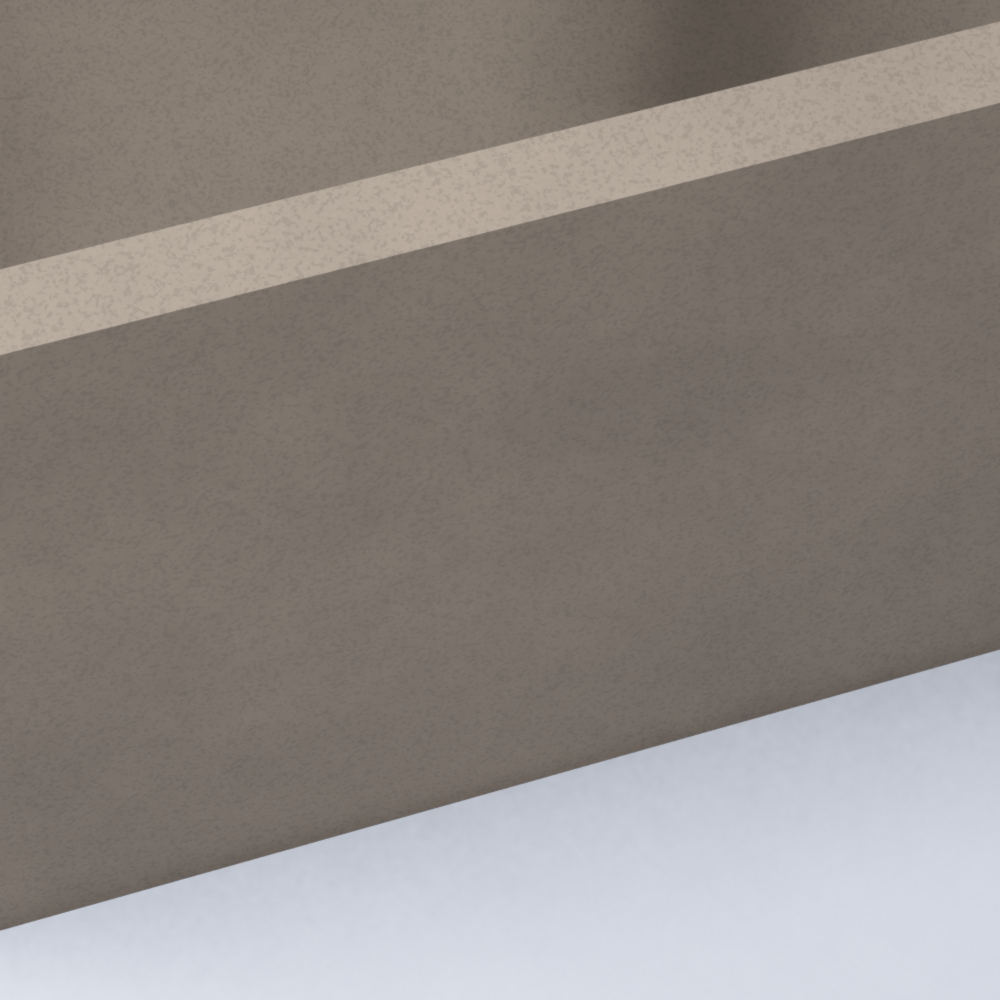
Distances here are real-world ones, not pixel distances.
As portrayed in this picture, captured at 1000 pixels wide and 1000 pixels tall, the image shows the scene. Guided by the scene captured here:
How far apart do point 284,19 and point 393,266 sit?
241 mm

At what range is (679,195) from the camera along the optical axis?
583mm

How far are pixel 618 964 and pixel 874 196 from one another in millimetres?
165

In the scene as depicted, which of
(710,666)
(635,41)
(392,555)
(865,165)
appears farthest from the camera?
(635,41)

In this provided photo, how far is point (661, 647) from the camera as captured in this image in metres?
0.696

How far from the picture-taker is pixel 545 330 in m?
0.601

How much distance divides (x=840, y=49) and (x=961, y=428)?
0.160 m

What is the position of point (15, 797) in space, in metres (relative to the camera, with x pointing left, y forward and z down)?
(0.078, 0.665, 0.048)

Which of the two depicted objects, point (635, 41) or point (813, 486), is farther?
point (635, 41)

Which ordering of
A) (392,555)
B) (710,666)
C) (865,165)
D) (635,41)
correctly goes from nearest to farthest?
(865,165) < (392,555) < (710,666) < (635,41)

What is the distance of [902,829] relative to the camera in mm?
719

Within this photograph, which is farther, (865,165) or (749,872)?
(749,872)

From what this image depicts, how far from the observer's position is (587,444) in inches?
24.87

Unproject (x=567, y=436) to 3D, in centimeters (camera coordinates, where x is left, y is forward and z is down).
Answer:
(-1.0, 62.8, -1.0)

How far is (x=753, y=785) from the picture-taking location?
723 millimetres

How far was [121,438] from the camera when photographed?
58.8cm

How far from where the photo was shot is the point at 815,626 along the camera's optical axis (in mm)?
708

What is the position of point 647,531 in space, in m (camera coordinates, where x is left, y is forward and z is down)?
(-0.024, 0.661, 0.005)

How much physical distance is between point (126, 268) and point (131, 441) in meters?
0.031

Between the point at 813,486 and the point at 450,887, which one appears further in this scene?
the point at 450,887

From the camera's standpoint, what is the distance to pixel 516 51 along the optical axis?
803mm

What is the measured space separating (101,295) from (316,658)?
0.362ft

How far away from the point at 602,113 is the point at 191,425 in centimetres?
22.4
